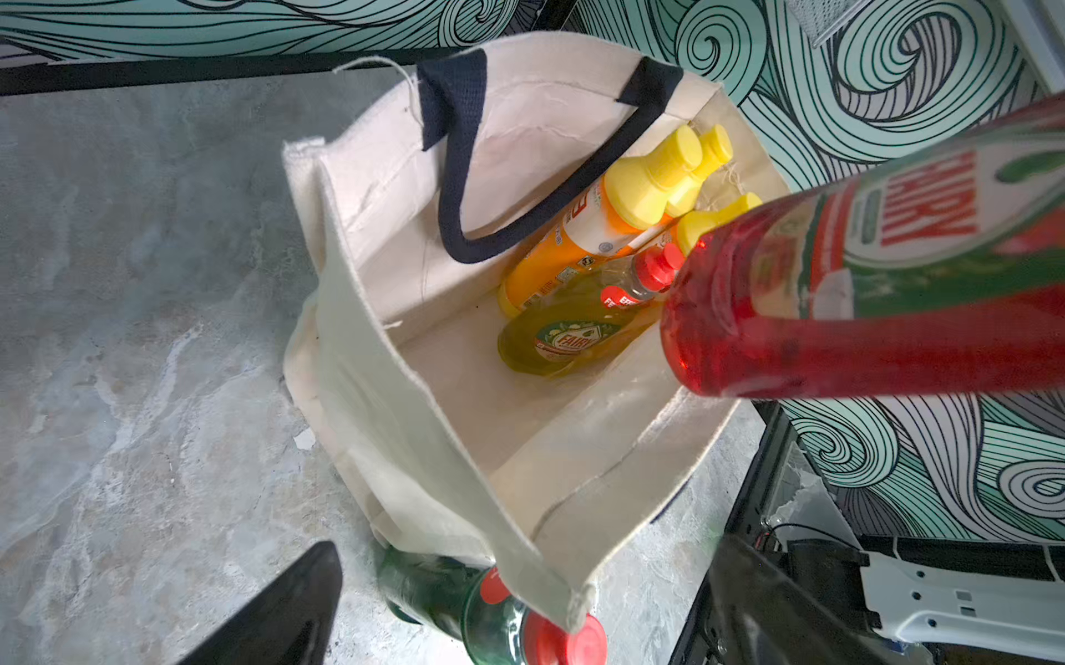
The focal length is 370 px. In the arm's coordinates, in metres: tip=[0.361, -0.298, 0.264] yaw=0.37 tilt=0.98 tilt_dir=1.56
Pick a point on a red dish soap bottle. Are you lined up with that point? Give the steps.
Red dish soap bottle: at (864, 288)
Spot straight below the gripper: (379, 528)
Error right in the image ≈ 0.078 m
Error up in the image ≈ 0.062 m
Image right, in the arm's axes = (cos(yaw), sin(yaw)) = (cos(0.37), sin(0.37)) = (0.932, 0.362)
Image up, in the arm's axes = (-sin(yaw), cos(yaw)) = (-0.362, 0.932)
Move = error right × image right + error up × image up = 0.078 × (0.932, 0.362) + 0.062 × (-0.362, 0.932) = (0.050, 0.086) m
New position = tip + move = (0.361, -0.298) + (0.050, 0.086) = (0.411, -0.212) m
Length of the move = √(0.050² + 0.086²) = 0.099 m
Lined up (within 0.02 m)? 0.099 ≥ 0.02, so no
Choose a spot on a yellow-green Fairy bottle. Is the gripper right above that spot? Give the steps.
Yellow-green Fairy bottle: at (576, 327)
Spot straight below the gripper: (379, 528)
Error right in the image ≈ 0.130 m
Error up in the image ≈ 0.148 m
Image right, in the arm's axes = (cos(yaw), sin(yaw)) = (cos(0.37), sin(0.37)) = (0.932, 0.362)
Image up, in the arm's axes = (-sin(yaw), cos(yaw)) = (-0.362, 0.932)
Move = error right × image right + error up × image up = 0.130 × (0.932, 0.362) + 0.148 × (-0.362, 0.932) = (0.068, 0.185) m
New position = tip + move = (0.361, -0.298) + (0.068, 0.185) = (0.429, -0.113) m
Length of the move = √(0.068² + 0.185²) = 0.197 m
Lined up (within 0.02 m)? 0.197 ≥ 0.02, so no
